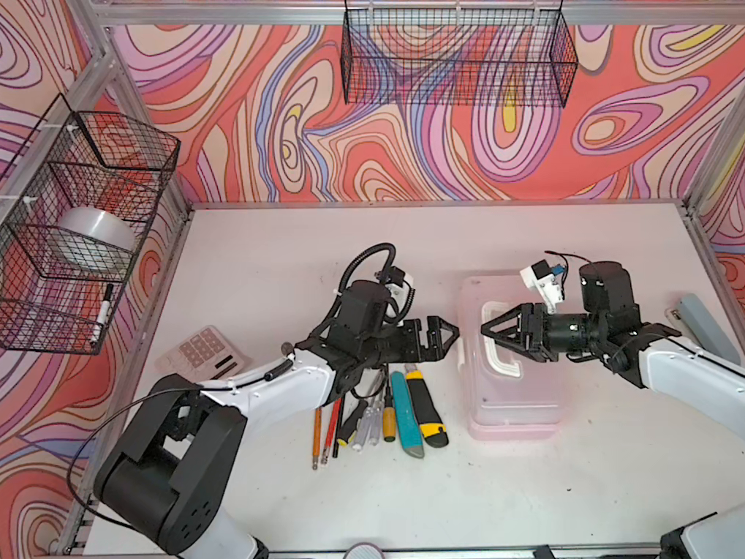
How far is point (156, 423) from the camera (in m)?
0.470
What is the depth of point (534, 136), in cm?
116.0
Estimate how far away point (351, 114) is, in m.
1.113
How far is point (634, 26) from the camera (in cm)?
98.3
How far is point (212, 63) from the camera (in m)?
1.016
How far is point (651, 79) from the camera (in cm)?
105.8
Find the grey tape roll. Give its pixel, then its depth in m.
(92, 223), 0.755 m
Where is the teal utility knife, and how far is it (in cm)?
(409, 432), 88.9 cm
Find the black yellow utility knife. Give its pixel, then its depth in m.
(430, 426), 0.889 m
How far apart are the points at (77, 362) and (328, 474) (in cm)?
45.9
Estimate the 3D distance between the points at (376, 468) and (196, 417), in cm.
43.4
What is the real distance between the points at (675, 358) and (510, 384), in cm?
27.9
